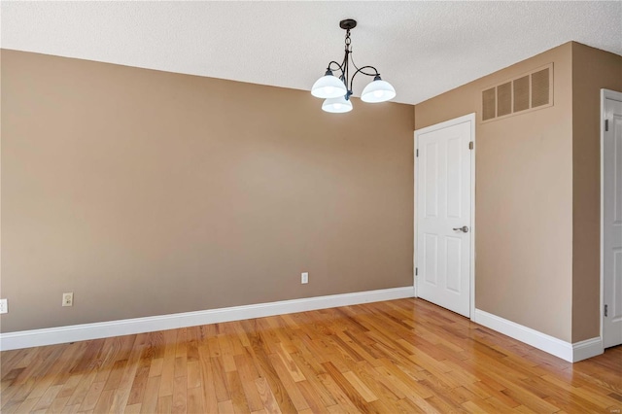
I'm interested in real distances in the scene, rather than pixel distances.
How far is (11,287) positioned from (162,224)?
1286mm

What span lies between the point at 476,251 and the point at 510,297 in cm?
55

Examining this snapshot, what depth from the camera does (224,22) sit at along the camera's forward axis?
7.44 feet

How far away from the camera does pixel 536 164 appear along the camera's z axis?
108 inches

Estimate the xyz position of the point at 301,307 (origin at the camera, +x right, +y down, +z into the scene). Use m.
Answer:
(-0.11, 1.17, 3.62)

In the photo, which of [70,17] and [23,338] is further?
[23,338]

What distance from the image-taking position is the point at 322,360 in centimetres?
253

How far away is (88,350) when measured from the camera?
2682 millimetres

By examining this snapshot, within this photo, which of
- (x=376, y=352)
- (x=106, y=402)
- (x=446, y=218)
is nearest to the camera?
(x=106, y=402)

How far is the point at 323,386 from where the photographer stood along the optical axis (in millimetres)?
2184

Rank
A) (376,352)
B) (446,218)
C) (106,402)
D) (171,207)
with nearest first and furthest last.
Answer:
(106,402) → (376,352) → (171,207) → (446,218)

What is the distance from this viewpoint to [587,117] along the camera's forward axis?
2.55 metres

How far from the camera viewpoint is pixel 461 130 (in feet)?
11.5

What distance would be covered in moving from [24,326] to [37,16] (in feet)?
8.22

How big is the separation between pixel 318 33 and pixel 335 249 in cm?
234

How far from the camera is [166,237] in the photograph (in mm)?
3127

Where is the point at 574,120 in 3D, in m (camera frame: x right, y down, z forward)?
(2.12, -0.69, 2.50)

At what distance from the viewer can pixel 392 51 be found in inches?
106

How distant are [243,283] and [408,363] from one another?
1.83 m

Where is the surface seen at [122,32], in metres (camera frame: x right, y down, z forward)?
(-1.45, -1.35, 2.40)

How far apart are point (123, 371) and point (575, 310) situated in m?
3.58

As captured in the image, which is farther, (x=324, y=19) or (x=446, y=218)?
(x=446, y=218)

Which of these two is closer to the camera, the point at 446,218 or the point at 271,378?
the point at 271,378
